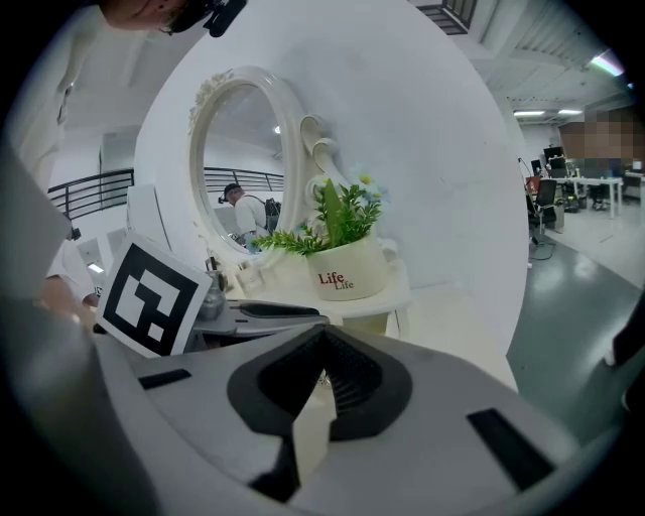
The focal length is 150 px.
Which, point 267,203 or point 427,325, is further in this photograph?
point 267,203

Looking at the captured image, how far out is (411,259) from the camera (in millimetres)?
297

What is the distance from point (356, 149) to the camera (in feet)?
0.885

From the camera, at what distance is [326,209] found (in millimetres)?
216

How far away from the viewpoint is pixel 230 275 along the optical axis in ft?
1.735

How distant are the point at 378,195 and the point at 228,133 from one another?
57.3cm

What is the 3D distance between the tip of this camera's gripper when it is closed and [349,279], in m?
0.101

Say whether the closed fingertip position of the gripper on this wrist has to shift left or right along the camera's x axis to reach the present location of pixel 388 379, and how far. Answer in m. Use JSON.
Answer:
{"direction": "right", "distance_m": 0.032}

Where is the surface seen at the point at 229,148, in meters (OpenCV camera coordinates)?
(-0.331, -0.357, 0.408)

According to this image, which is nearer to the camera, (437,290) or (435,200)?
(435,200)

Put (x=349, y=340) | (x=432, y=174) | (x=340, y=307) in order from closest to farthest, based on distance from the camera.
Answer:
(x=349, y=340) < (x=340, y=307) < (x=432, y=174)

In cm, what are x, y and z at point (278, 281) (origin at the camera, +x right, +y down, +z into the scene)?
(-13.5, 8.3, 42.0)

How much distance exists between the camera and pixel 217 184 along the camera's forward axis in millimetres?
478

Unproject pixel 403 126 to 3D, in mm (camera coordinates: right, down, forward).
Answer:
(148, -241, 221)

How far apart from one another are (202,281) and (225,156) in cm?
57.5

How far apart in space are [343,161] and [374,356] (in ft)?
1.077

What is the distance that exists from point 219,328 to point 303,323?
0.238 feet

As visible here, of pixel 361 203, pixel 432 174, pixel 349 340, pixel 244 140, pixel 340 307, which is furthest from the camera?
pixel 244 140

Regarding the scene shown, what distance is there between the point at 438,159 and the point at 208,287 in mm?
370

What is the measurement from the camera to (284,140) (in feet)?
0.881

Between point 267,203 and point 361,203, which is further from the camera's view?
point 267,203

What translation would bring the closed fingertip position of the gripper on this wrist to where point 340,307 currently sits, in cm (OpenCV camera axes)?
(2.7, 2.5, 10.1)

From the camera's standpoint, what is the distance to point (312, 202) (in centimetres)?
30.3

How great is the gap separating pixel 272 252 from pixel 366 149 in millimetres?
322

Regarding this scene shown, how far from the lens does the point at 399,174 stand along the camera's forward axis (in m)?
0.257

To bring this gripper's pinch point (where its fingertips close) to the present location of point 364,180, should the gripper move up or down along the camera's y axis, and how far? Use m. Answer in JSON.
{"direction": "up", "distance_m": 0.127}

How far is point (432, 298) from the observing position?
0.875ft
